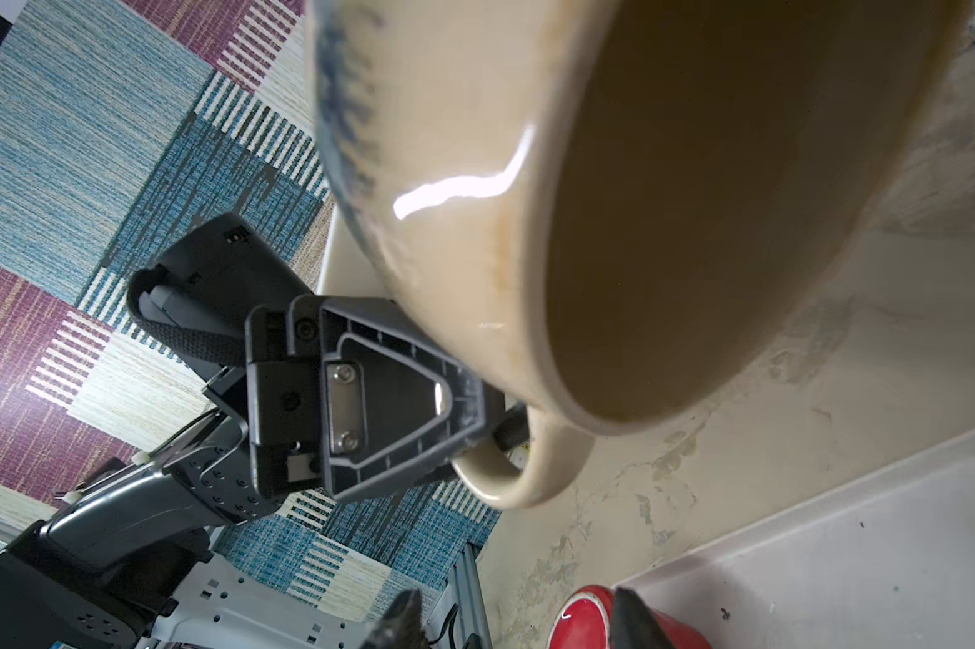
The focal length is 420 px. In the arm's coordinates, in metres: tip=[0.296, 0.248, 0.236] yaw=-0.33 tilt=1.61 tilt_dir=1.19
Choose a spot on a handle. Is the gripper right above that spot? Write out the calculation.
Handle: pixel (534, 479)
Spot straight below the gripper: below the picture
Error right in the picture ≈ 0.024 m
Error up in the picture ≈ 0.010 m
Picture right, in the arm's axes = (cos(yaw), sin(yaw)) = (cos(-0.33), sin(-0.33)) = (0.946, -0.324)
Picture up, in the arm's axes = (-sin(yaw), cos(yaw)) = (0.324, 0.946)
Move = error right × picture right + error up × picture up = 0.024 × (0.946, -0.324) + 0.010 × (0.324, 0.946) = (0.026, 0.002) m
Target = tip + move = (0.296, 0.248) + (0.026, 0.002) = (0.322, 0.250) m
Distance to move = √(0.026² + 0.002²) = 0.026 m
Lined up (within 0.02 m)? 0.026 ≥ 0.02, so no
